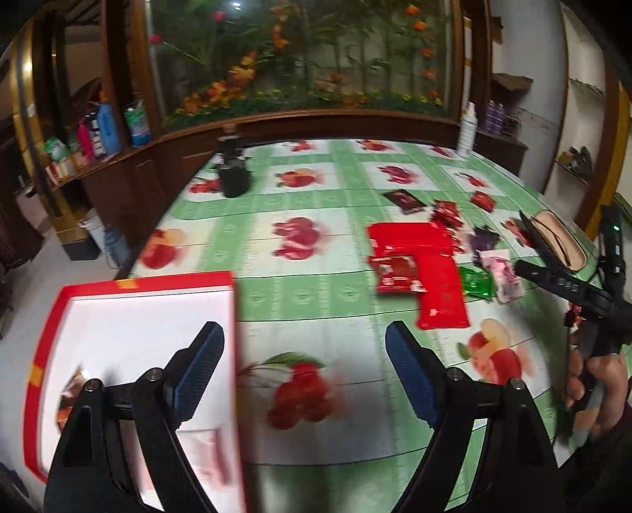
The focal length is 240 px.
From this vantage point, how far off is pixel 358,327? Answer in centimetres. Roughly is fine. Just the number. 22
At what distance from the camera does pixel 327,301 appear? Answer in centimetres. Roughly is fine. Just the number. 24
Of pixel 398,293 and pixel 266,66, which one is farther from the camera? pixel 266,66
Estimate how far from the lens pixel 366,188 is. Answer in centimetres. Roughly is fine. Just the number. 41
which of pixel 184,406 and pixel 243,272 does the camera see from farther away pixel 243,272
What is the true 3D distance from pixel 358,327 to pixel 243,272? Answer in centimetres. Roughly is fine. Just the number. 14
